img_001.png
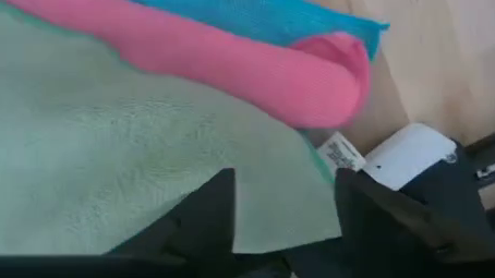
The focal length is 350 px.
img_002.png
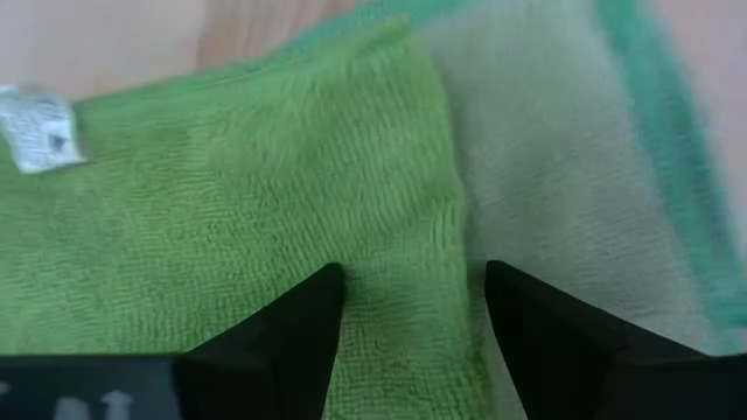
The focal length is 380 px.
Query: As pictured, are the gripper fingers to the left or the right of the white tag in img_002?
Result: right
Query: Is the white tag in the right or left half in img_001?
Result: right
